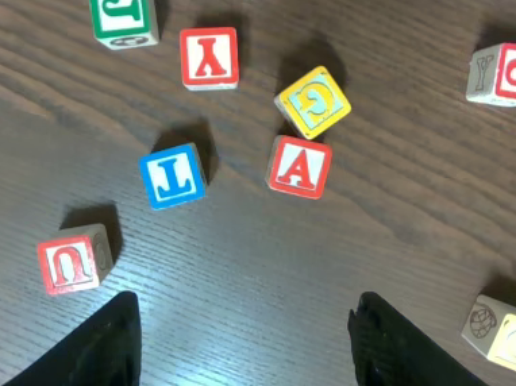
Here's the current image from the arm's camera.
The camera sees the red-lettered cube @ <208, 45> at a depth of 9.2 inches.
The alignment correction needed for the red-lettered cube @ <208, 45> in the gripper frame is 0.7 inches left and 1.0 inches up.
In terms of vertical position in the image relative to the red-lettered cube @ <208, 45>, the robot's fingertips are further down.
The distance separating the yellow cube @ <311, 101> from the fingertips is 6.4 inches.
